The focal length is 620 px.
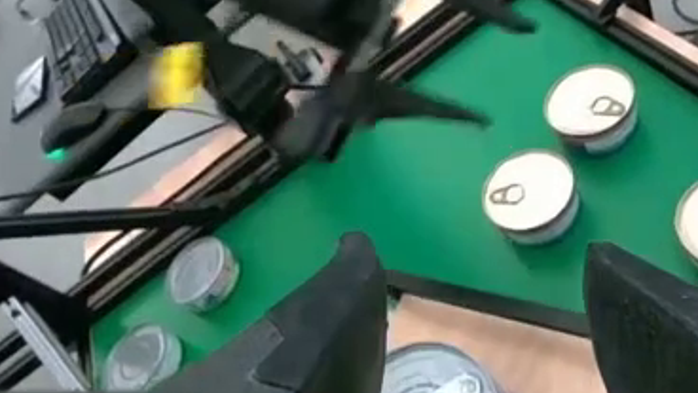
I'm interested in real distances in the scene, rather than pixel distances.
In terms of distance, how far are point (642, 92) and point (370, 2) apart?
37.9 cm

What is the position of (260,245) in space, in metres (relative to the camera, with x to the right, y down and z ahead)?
(-0.103, 0.058, 0.764)

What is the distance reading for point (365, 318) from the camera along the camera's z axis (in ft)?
0.293

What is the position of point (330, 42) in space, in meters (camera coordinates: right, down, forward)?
(-0.010, -0.088, 0.354)

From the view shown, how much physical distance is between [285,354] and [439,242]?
0.564 meters

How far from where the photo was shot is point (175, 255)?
2.726 feet

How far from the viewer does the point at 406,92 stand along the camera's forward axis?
0.346 m

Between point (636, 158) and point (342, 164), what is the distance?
353 mm

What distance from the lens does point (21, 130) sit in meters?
1.158

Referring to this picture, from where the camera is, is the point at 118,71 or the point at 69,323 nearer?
the point at 69,323

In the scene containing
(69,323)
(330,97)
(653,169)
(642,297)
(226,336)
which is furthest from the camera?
(69,323)

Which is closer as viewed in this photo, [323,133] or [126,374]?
[323,133]

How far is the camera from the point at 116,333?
81.0cm

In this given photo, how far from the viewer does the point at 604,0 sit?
0.639 meters

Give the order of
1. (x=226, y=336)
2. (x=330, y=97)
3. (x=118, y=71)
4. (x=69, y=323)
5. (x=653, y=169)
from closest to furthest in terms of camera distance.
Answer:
(x=330, y=97)
(x=653, y=169)
(x=226, y=336)
(x=69, y=323)
(x=118, y=71)

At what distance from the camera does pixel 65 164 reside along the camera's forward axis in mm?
1004

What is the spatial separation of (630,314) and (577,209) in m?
0.491

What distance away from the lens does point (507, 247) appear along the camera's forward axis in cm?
57.4

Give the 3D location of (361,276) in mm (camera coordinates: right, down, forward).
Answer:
(2, 11, 91)

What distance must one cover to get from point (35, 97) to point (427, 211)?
87.3cm

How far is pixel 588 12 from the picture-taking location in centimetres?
67.1

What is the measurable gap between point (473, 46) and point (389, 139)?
16.5cm

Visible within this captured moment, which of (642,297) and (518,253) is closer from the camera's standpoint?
(642,297)
